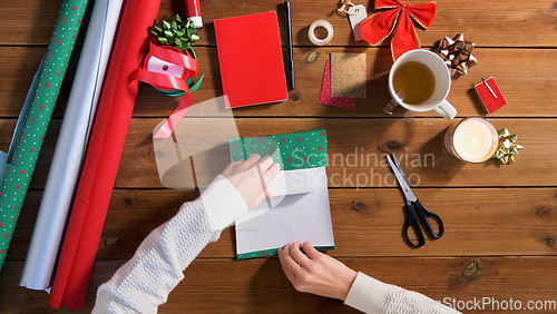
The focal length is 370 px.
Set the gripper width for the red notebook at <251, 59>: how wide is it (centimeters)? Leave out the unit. 10.2
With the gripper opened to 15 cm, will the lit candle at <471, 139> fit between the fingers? yes
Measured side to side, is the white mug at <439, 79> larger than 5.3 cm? yes
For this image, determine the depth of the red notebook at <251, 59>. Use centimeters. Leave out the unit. 61.7
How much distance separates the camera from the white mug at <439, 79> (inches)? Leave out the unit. 22.6
